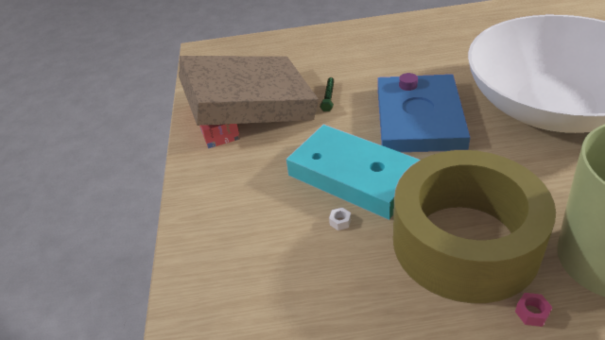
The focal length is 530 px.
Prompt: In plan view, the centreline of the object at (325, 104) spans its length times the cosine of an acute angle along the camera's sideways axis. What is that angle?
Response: approx. 82°

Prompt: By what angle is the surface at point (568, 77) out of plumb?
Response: approx. 82°

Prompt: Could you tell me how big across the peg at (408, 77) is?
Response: approx. 0.019 meters

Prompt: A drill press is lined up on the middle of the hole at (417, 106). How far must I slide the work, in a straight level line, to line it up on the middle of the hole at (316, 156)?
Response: approx. 0.124 meters

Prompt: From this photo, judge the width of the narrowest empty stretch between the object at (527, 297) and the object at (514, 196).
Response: approx. 0.006 meters

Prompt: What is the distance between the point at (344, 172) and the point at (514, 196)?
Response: approx. 0.138 meters

